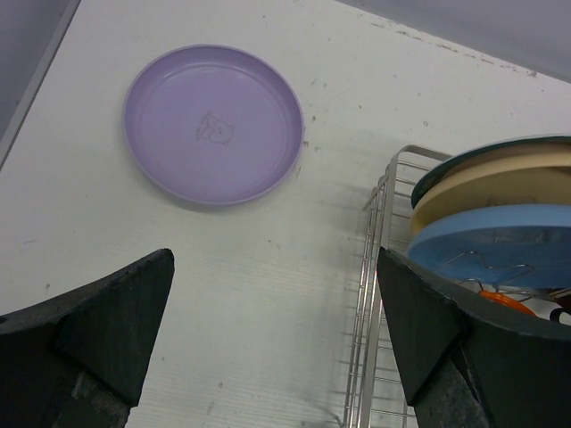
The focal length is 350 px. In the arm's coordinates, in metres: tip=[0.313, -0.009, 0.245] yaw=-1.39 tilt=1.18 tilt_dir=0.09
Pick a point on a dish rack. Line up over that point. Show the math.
Dish rack: at (385, 401)
Where the gripper would land: (233, 310)
Error right in the image ≈ 0.166 m
Error up in the image ≈ -0.093 m
Image right, in the arm's axes = (cos(yaw), sin(yaw)) = (cos(-1.39), sin(-1.39)) = (0.180, -0.984)
Image up, in the arm's axes = (-sin(yaw), cos(yaw)) = (0.984, 0.180)
Move = error right × image right + error up × image up = 0.166 × (0.180, -0.984) + (-0.093) × (0.984, 0.180) = (-0.062, -0.180) m
Goal = tip + move = (0.313, -0.009) + (-0.062, -0.180) = (0.251, -0.189) m
Length of the move = √((-0.062)² + (-0.180)²) = 0.190 m
Lined up before the move (within 0.02 m)? 0.190 ≥ 0.02, so no
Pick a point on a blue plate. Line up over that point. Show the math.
Blue plate: at (514, 245)
Where the gripper would land: (233, 310)
Error right in the image ≈ 0.269 m
Error up in the image ≈ 0.060 m
Image right, in the arm's axes = (cos(yaw), sin(yaw)) = (cos(-1.39), sin(-1.39)) = (0.180, -0.984)
Image up, in the arm's axes = (-sin(yaw), cos(yaw)) = (0.984, 0.180)
Move = error right × image right + error up × image up = 0.269 × (0.180, -0.984) + 0.060 × (0.984, 0.180) = (0.107, -0.254) m
Goal = tip + move = (0.313, -0.009) + (0.107, -0.254) = (0.420, -0.263) m
Length of the move = √(0.107² + (-0.254)²) = 0.276 m
Lined up before the move (within 0.02 m)? 0.276 ≥ 0.02, so no
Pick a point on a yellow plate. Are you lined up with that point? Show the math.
Yellow plate: at (536, 177)
Where the gripper would land: (233, 310)
Error right in the image ≈ 0.212 m
Error up in the image ≈ 0.088 m
Image right, in the arm's axes = (cos(yaw), sin(yaw)) = (cos(-1.39), sin(-1.39)) = (0.180, -0.984)
Image up, in the arm's axes = (-sin(yaw), cos(yaw)) = (0.984, 0.180)
Move = error right × image right + error up × image up = 0.212 × (0.180, -0.984) + 0.088 × (0.984, 0.180) = (0.125, -0.193) m
Goal = tip + move = (0.313, -0.009) + (0.125, -0.193) = (0.438, -0.202) m
Length of the move = √(0.125² + (-0.193)²) = 0.230 m
Lined up (within 0.02 m)? 0.230 ≥ 0.02, so no
